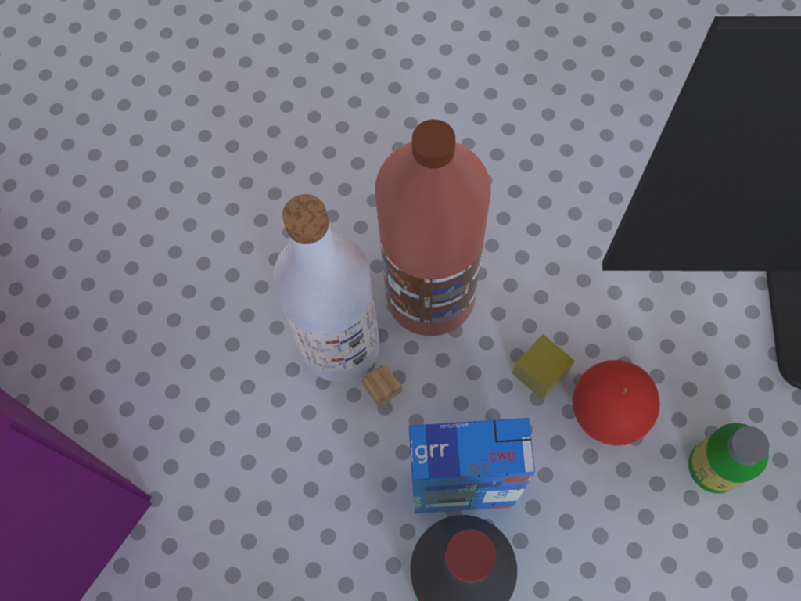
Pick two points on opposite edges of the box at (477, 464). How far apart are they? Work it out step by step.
True size ≈ 8.9 cm
Endpoints: (412, 469), (533, 461)
Size in the image = √((533 - 412)² + (469 - 461)²) = 121 px
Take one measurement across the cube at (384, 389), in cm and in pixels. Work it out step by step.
True size ≈ 3.0 cm
Endpoints: (372, 372), (392, 399)
Size in the image = √((392 - 372)² + (399 - 372)²) = 34 px
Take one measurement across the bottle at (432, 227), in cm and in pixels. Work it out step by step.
True size ≈ 8.4 cm
Endpoints: (378, 219), (484, 235)
Size in the image = √((484 - 378)² + (235 - 219)²) = 107 px
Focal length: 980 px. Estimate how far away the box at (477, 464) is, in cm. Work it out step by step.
Distance = focal length · true size / size in the image = 980 · 8.9 / 121 = 72.1 cm
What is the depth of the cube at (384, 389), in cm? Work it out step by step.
Distance = focal length · true size / size in the image = 980 · 3.0 / 34 = 86.5 cm
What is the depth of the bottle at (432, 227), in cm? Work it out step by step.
Distance = focal length · true size / size in the image = 980 · 8.4 / 107 = 76.9 cm
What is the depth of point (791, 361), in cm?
92.3
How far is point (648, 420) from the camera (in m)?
0.860
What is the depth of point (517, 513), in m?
0.892
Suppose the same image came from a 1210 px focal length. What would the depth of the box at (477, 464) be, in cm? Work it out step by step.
Distance = focal length · true size / size in the image = 1210 · 8.9 / 121 = 89.0 cm
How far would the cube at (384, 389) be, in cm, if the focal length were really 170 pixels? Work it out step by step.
Distance = focal length · true size / size in the image = 170 · 3.0 / 34 = 15.0 cm
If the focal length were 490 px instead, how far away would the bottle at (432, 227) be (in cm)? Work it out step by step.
Distance = focal length · true size / size in the image = 490 · 8.4 / 107 = 38.5 cm
